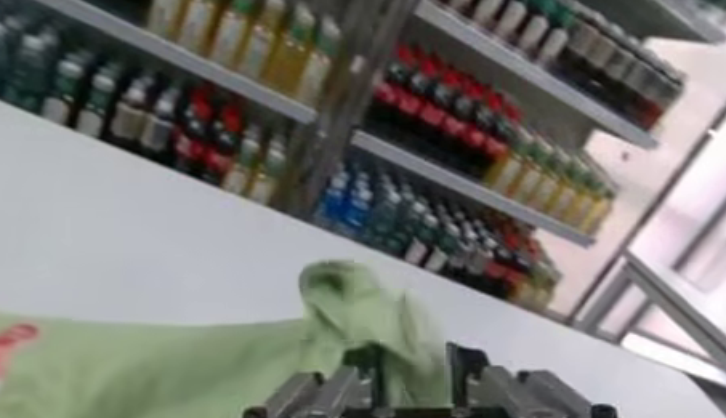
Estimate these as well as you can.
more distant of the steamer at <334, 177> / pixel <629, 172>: not visible
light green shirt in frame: yes
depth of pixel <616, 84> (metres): 1.51
